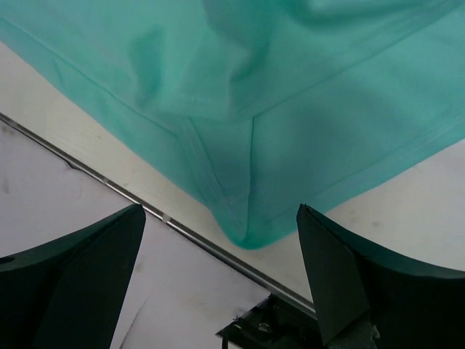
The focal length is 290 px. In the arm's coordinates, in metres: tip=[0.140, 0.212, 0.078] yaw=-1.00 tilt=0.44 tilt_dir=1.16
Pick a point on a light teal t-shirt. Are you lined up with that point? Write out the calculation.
Light teal t-shirt: pixel (270, 105)
Spot straight below the gripper: (247, 157)
Gap right in the image ≈ 0.014 m
Gap up in the image ≈ 0.039 m
Image right, in the arm's axes = (cos(yaw), sin(yaw)) = (cos(-1.00), sin(-1.00)) = (0.540, -0.841)
Image up, in the arm's axes = (-sin(yaw), cos(yaw)) = (0.841, 0.540)
Move = gap right × image right + gap up × image up = 0.014 × (0.540, -0.841) + 0.039 × (0.841, 0.540) = (0.040, 0.009) m
New position = tip + move = (0.140, 0.212) + (0.040, 0.009) = (0.180, 0.221) m
Length of the move = √(0.040² + 0.009²) = 0.041 m
Lined up (within 0.02 m)? 0.041 ≥ 0.02, so no
